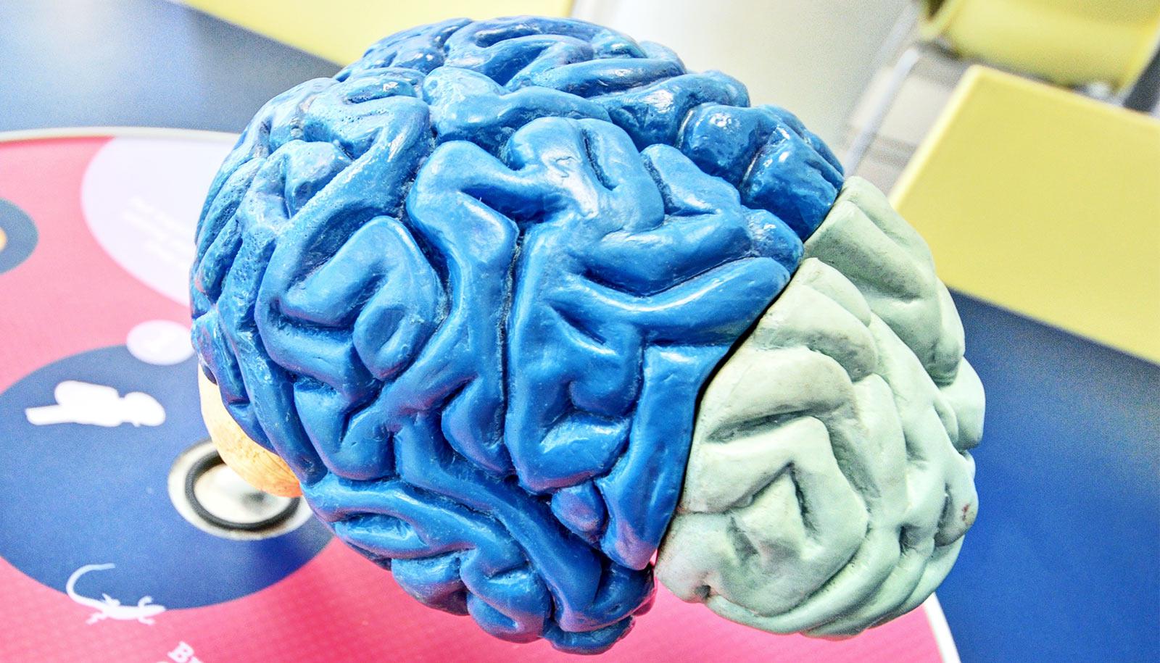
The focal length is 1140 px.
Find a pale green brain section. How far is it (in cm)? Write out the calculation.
Position in the image: (835, 442)
Endpoints: (773, 630), (902, 219)
Size in pixels = sqrt((902 - 773)^2 + (630 - 219)^2) = 431 px
Physical size: about 17.2 cm
Distance = focal length * physical size / size in pixels = 1140 * 17.2 / 431 = 45.5 cm
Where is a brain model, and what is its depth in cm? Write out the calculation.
Position in the image: (586, 342)
Endpoints: (209, 197), (974, 493)
Size in pixels = sqrt((974 - 209)^2 + (493 - 197)^2) = 820 px
Physical size: about 33.0 cm
Distance = focal length * physical size / size in pixels = 1140 * 33.0 / 820 = 45.9 cm
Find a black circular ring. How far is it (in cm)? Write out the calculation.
Position in the image: (218, 519)
Endpoints: (185, 477), (280, 524)
Size in pixels = sqrt((280 - 185)^2 + (524 - 477)^2) = 106 px
Physical size: about 6.1 cm
Distance = focal length * physical size / size in pixels = 1140 * 6.1 / 106 = 65.6 cm
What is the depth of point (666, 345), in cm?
44.3
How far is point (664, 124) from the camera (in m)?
0.477
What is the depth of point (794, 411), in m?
0.448
